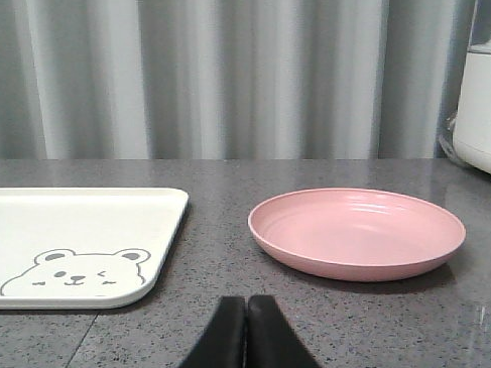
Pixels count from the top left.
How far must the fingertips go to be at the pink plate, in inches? 15.5
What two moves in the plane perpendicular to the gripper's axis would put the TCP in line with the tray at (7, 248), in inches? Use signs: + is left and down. (8.9, 5.4)
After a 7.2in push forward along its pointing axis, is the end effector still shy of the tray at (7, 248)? yes
